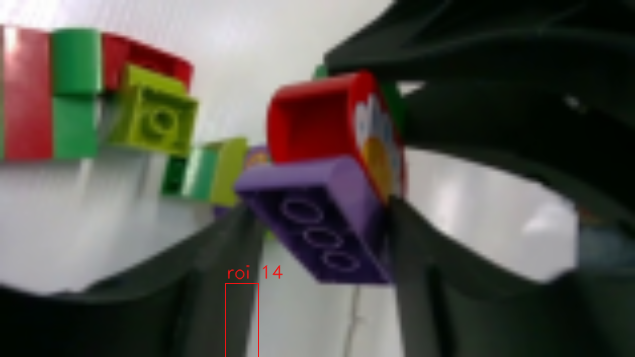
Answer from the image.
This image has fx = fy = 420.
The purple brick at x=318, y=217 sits 2.4 centimeters from the gripper's fingertips.
